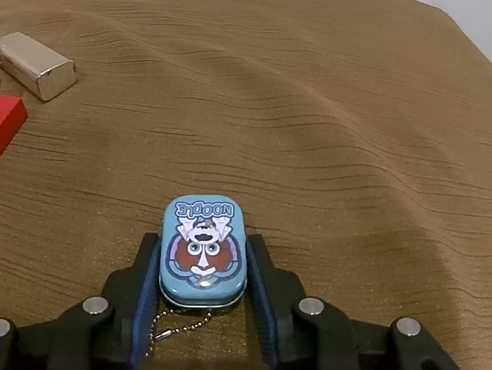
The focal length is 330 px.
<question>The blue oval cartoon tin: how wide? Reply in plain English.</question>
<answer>30 millimeters</answer>
